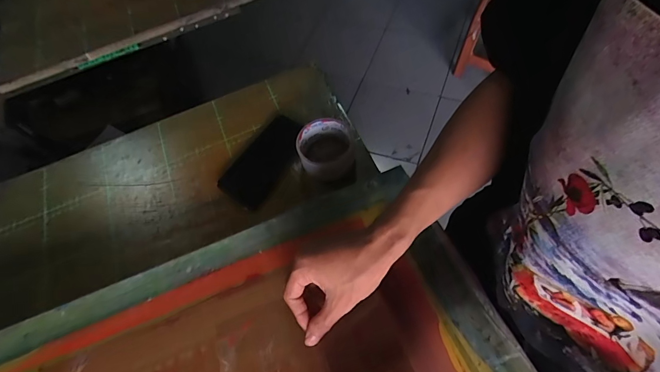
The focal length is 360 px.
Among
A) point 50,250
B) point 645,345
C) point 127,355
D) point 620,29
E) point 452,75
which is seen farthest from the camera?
point 452,75

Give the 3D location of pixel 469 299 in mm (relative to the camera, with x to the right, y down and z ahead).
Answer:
(163, 133, 423)

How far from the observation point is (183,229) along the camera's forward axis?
0.557 metres

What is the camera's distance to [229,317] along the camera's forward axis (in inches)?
16.70

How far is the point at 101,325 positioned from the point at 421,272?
0.388 metres

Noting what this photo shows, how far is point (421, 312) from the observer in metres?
0.433

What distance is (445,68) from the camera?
2240 millimetres

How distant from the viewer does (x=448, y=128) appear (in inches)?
16.47

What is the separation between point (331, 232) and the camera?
47.5 cm

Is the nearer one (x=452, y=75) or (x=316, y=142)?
(x=316, y=142)

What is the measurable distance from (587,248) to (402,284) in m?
0.222

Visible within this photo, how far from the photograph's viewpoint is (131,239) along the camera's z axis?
562mm

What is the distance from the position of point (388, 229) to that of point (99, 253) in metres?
0.462

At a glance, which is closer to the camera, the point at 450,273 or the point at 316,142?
the point at 450,273

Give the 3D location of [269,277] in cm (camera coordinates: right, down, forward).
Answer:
(-7.5, 11.3, 44.6)

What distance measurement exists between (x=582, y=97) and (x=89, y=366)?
536mm

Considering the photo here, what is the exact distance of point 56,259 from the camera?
0.560m

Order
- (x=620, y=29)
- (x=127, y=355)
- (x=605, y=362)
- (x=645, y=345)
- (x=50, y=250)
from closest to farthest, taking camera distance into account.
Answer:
(x=620, y=29)
(x=645, y=345)
(x=605, y=362)
(x=127, y=355)
(x=50, y=250)

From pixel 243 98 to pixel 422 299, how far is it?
470 mm

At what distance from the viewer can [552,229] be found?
27.9 cm

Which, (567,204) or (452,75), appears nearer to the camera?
(567,204)

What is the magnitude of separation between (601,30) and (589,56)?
0.66 inches

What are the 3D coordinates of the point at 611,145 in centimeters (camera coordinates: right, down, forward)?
(17.5, -2.5, 22.4)
